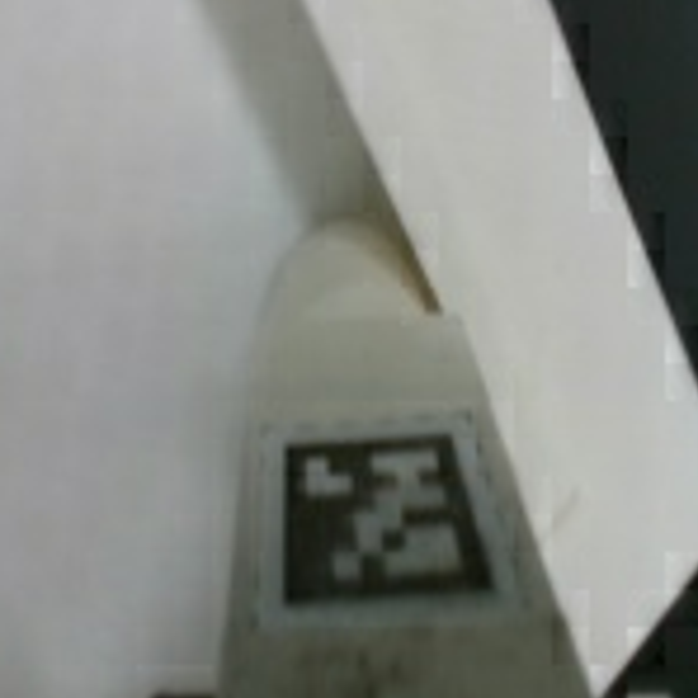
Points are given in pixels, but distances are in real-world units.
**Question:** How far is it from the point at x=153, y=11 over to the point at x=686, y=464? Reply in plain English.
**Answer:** ~3.9 inches

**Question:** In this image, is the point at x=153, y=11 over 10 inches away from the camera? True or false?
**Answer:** false

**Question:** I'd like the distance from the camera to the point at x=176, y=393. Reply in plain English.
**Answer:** 5.5 inches.

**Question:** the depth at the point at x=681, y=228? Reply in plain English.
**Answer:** Depth: 5.6 inches.

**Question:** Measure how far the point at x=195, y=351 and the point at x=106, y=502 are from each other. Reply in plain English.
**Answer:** Looks like 1.0 inches.

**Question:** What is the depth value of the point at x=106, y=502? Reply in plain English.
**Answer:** 5.6 inches.

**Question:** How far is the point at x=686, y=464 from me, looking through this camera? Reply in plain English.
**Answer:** It's roughly 4.8 inches from the lens.

